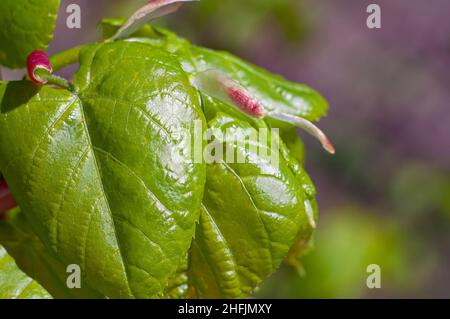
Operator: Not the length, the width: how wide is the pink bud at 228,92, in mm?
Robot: around 4 millimeters
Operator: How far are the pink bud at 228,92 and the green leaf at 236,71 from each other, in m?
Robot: around 0.02 meters
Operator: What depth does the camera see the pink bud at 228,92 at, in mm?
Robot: around 231 millimeters
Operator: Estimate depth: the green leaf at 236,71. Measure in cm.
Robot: around 25 centimeters
